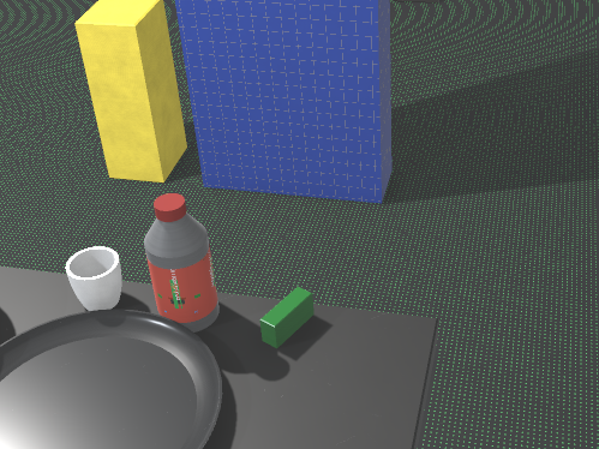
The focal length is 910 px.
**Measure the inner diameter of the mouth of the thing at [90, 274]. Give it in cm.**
4.7 cm

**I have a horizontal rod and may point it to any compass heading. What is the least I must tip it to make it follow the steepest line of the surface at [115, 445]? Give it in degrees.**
0 degrees

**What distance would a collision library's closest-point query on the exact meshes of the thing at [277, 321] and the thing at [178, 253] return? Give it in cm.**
6.1 cm

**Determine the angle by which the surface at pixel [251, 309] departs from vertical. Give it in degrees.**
90 degrees

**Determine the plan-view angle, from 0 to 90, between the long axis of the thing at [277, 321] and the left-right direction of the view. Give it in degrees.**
52 degrees

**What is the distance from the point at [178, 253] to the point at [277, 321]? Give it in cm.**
11.9 cm

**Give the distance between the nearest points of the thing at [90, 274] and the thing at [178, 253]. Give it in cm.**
4.2 cm

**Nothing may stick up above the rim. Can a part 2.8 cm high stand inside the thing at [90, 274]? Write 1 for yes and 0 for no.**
1

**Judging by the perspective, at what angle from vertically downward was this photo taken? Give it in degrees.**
53 degrees

